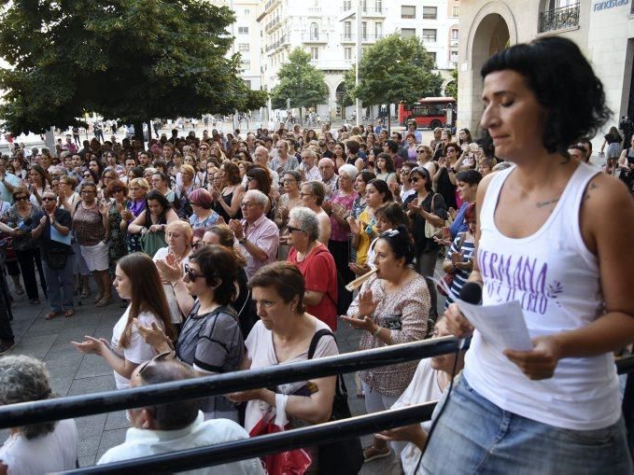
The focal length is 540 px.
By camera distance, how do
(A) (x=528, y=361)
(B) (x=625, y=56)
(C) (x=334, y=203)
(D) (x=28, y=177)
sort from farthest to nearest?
(B) (x=625, y=56) → (D) (x=28, y=177) → (C) (x=334, y=203) → (A) (x=528, y=361)

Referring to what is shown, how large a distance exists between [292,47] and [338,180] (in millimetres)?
68609

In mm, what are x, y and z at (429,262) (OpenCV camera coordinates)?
(1385, 312, 6674)

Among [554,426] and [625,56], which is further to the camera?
[625,56]

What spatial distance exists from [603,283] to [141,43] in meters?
17.6

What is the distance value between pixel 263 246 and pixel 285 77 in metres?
55.3

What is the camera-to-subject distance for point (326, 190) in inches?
328

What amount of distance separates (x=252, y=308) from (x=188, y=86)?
1505cm

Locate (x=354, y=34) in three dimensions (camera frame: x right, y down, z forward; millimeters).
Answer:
(5027, -27346, 72604)

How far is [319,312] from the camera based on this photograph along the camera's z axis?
450 centimetres

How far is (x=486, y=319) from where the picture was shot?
1.32 meters

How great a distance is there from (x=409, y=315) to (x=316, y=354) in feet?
2.97

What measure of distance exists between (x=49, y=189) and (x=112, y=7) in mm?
10317

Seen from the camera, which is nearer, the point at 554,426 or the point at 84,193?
the point at 554,426

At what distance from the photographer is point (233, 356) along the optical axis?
134 inches

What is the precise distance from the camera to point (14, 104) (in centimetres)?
1750

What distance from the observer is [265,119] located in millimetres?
71656

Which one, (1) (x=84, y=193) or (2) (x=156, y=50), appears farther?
(2) (x=156, y=50)

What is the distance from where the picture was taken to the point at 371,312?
3.61 meters

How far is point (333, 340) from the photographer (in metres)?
3.13

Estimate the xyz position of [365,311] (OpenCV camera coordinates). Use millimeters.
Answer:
(322, 489, 3579)

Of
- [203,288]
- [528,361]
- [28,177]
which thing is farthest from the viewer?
[28,177]

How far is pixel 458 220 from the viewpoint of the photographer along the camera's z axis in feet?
18.3
